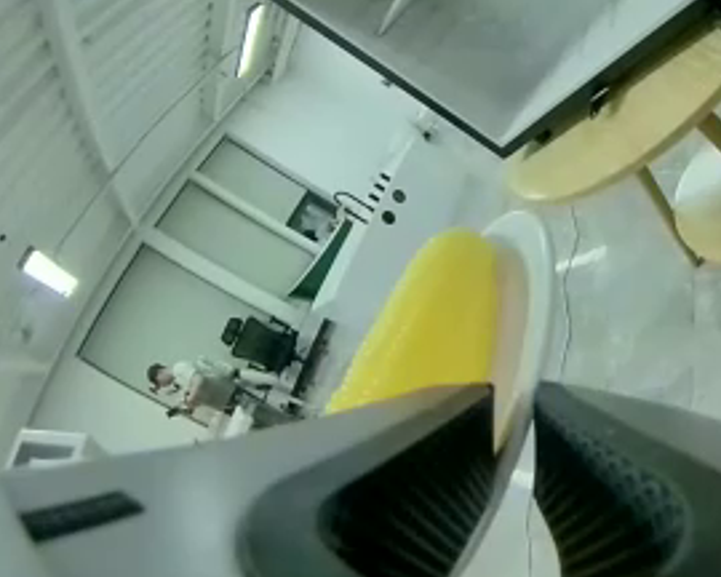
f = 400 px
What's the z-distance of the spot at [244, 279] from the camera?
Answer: 5.66 metres
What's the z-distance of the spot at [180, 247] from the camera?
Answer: 5.51 metres
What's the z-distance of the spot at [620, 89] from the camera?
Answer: 0.39 metres
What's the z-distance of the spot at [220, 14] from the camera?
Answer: 3.85 metres
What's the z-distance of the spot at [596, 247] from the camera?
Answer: 1.34 metres
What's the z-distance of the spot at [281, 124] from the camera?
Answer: 5.11 metres
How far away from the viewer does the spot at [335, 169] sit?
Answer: 5.11 metres
